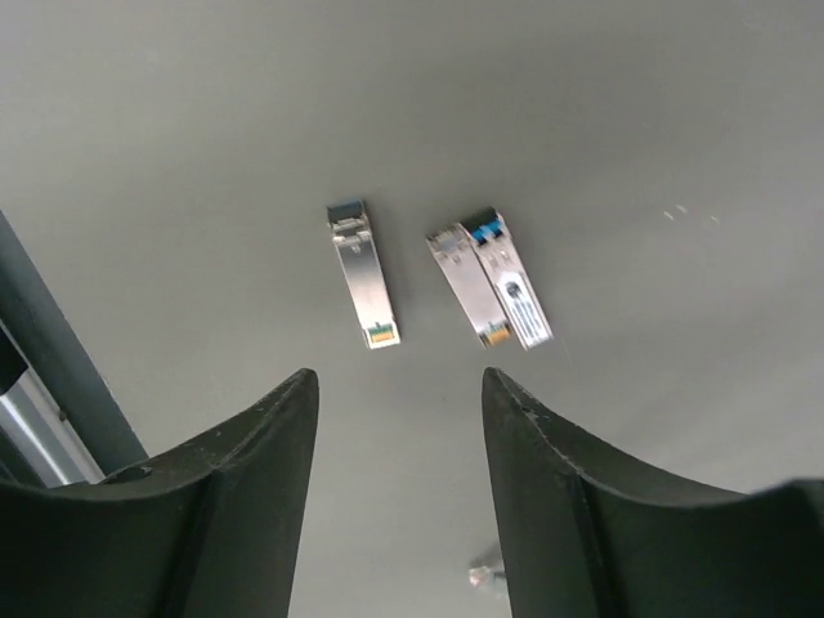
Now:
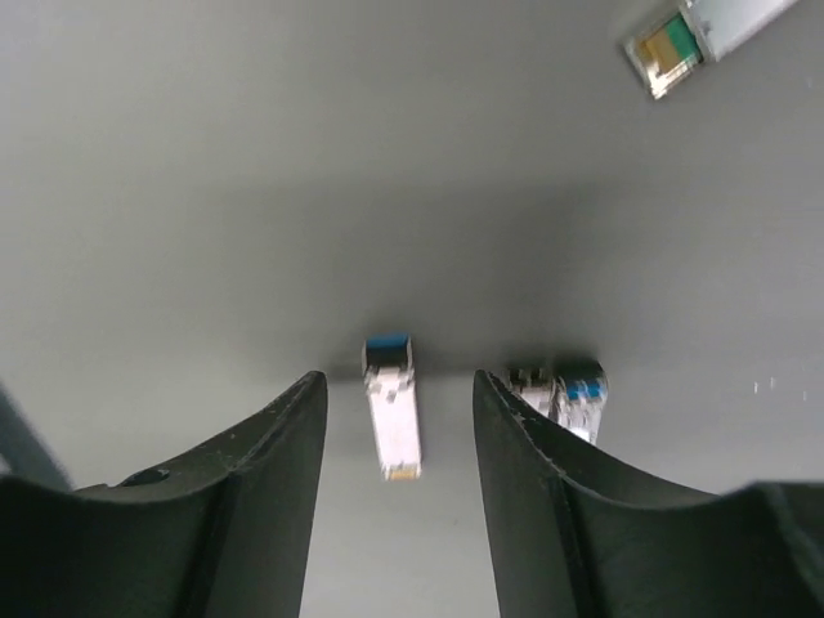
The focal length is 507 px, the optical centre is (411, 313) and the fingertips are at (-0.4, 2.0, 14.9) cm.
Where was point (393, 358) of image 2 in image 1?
[350, 214]
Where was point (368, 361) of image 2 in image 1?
[330, 218]
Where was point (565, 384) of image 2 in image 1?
[470, 232]
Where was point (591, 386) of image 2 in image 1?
[492, 226]
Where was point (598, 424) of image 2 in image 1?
[518, 259]
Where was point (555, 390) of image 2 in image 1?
[467, 239]
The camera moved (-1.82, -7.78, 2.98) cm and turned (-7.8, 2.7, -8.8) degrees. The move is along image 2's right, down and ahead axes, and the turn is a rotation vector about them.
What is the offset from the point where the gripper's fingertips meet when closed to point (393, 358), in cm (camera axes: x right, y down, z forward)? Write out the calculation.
Match in image 1: (350, 214)
Lens distortion: small
Without the rotation = (350, 214) rotated by (7.8, -2.7, 8.8) degrees = (345, 129)
Disparity in y = 129 - 358 = -229 px
Pixels from centre = 129 - 313 = -184 px
Depth = (focal length * move down - pixels from centre * move ahead) / disparity = (507 * (-7.78) - (-184) * 2.98) / (-229) = (-3944.46 - (-548.32)) / (-229) = -3396.14 / (-229) = 14.8 cm
Right of the camera = (x - centre x) * depth / focal length = (393 - 411) * 14.8 / 507 = -0.5 cm
Down from the camera = (y - centre y) * depth / focal length = (358 - 313) * 14.8 / 507 = 1.3 cm
Offset = (right, down, depth) - fingertips = (-0.5, 1.3, 14.8) - (-0.4, 2.0, 14.9) = (-0.1, -0.7, -0.1) cm
If I closed now, would that point be between the fingertips? yes
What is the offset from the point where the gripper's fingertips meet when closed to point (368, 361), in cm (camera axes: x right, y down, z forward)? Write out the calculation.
Match in image 1: (330, 218)
Lens distortion: small
Without the rotation = (330, 218) rotated by (7.8, -2.7, 8.8) degrees = (324, 129)
Disparity in y = 129 - 361 = -232 px
Pixels from centre = 129 - 313 = -184 px
Depth = (focal length * move down - pixels from centre * move ahead) / disparity = (507 * (-7.78) - (-184) * 2.98) / (-232) = (-3944.46 - (-548.32)) / (-232) = -3396.14 / (-232) = 14.6 cm
Right of the camera = (x - centre x) * depth / focal length = (368 - 411) * 14.6 / 507 = -1.2 cm
Down from the camera = (y - centre y) * depth / focal length = (361 - 313) * 14.6 / 507 = 1.4 cm
Offset = (right, down, depth) - fingertips = (-1.2, 1.4, 14.6) - (-0.4, 2.0, 14.9) = (-0.8, -0.6, -0.3) cm
If I closed now, would that point be between the fingertips? yes
